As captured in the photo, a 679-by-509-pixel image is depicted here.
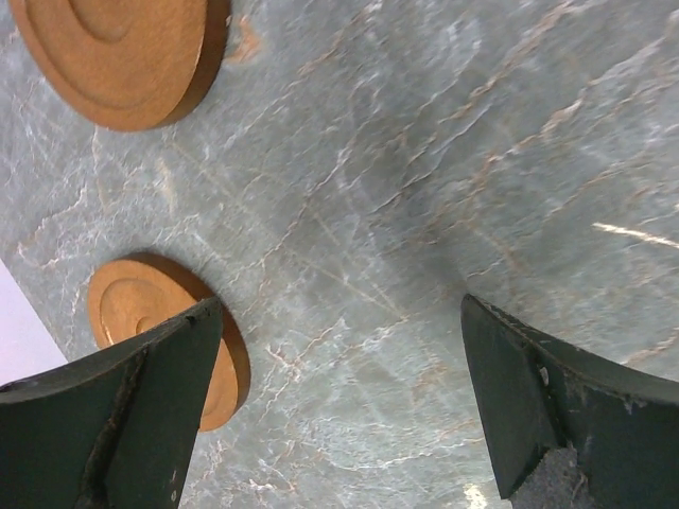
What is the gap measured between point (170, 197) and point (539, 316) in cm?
16.6

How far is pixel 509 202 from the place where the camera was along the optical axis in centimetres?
13.2

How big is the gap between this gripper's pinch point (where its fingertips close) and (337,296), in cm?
2.7

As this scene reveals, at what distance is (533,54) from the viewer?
0.377 ft

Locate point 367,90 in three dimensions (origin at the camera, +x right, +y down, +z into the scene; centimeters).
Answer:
(0.7, -5.5, 13.8)

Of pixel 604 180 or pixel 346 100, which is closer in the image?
pixel 604 180

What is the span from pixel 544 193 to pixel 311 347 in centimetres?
11.9

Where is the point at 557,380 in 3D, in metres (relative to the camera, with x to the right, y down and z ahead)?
(0.042, 0.025, 0.082)

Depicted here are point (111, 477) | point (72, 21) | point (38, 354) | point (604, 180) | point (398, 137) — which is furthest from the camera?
point (38, 354)

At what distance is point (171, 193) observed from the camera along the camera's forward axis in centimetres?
19.4

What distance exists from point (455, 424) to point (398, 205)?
9.7 centimetres

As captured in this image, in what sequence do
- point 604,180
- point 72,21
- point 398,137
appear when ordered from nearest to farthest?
1. point 604,180
2. point 398,137
3. point 72,21

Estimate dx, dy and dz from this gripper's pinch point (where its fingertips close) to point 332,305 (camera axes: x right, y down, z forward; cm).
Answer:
(-0.4, 0.2, 3.0)

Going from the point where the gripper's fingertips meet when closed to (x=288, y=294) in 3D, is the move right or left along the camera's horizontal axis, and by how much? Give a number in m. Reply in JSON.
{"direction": "left", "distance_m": 0.024}

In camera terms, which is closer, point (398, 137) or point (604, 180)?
point (604, 180)

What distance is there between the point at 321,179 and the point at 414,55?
0.05 meters

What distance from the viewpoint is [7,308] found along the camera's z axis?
31.4 cm

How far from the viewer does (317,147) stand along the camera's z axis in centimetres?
15.4

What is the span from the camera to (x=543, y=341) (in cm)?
10.0

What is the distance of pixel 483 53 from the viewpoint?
0.393 feet

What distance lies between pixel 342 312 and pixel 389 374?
0.03 metres

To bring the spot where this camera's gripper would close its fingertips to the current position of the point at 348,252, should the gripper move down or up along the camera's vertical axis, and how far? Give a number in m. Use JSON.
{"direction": "up", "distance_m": 0.021}

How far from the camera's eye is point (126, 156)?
0.649ft

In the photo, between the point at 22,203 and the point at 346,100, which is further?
the point at 22,203

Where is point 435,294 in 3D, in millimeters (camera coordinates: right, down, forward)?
(34, 14, 156)

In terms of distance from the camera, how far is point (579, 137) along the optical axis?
118mm
